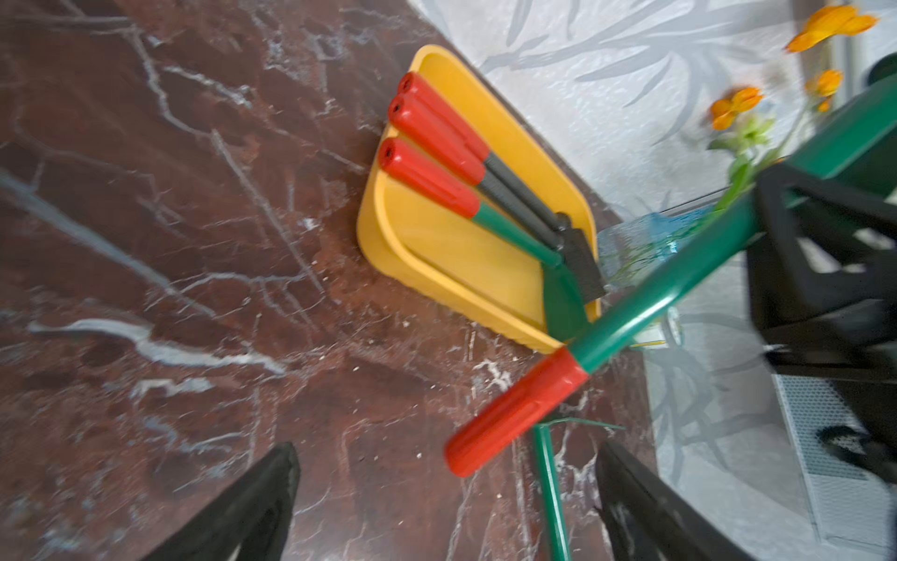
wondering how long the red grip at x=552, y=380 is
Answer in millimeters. 110 mm.
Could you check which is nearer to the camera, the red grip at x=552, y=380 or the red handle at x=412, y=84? The red grip.
